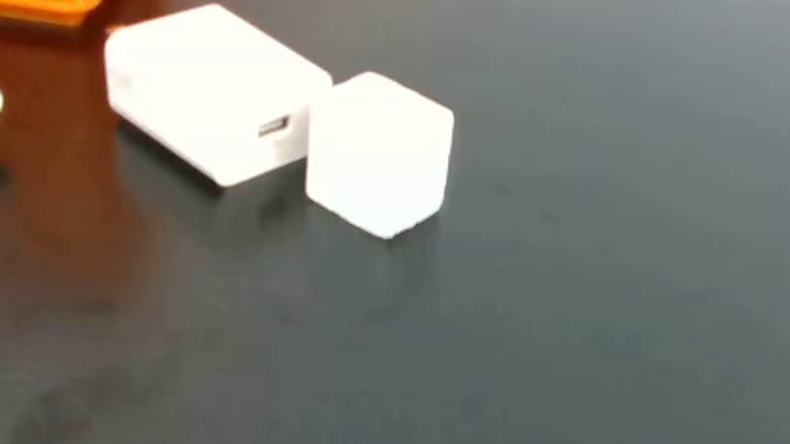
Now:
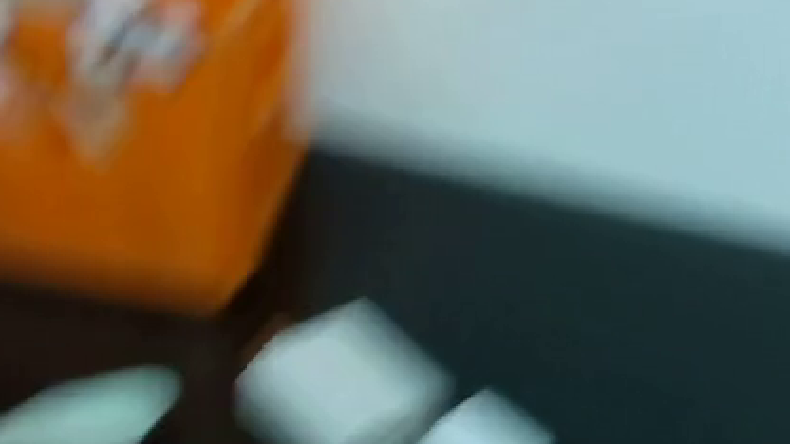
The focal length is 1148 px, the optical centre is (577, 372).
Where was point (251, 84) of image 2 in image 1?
out of view
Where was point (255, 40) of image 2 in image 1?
out of view
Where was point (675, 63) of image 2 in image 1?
out of view
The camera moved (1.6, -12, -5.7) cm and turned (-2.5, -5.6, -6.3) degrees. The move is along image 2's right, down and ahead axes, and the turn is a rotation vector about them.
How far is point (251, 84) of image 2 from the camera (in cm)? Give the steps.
In image 1: out of view, so can't triangulate
Estimated depth ≈ 44.0 cm
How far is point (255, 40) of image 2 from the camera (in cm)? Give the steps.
In image 1: out of view, so can't triangulate
Estimated depth ≈ 43.7 cm
